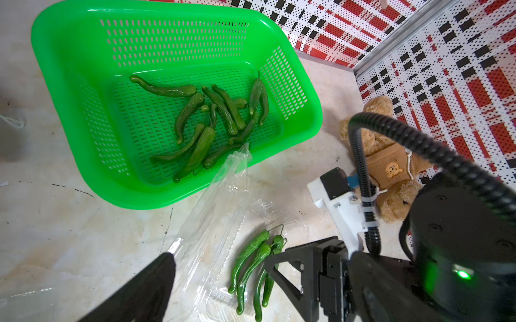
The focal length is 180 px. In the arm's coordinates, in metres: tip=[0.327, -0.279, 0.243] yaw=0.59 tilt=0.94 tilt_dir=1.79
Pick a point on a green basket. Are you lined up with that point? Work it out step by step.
Green basket: at (97, 41)
Spot straight below the gripper: (197, 245)
Gap right in the picture ≈ -0.175 m
Gap up in the picture ≈ 0.252 m
Picture right, in the arm's axes = (cos(yaw), sin(yaw)) = (cos(0.59), sin(0.59)) = (0.831, 0.556)
Picture up, in the arm's axes = (-sin(yaw), cos(yaw)) = (-0.556, 0.831)
Move = gap right · picture right + gap up · picture up = -0.175 · (0.831, 0.556) + 0.252 · (-0.556, 0.831) = (-0.286, 0.112) m
New position = tip + move = (0.327, -0.279) + (-0.286, 0.112) = (0.041, -0.167) m
Distance to move = √((-0.286)² + 0.112²) = 0.307 m
Lined up (within 0.02 m)? 0.307 ≥ 0.02, so no
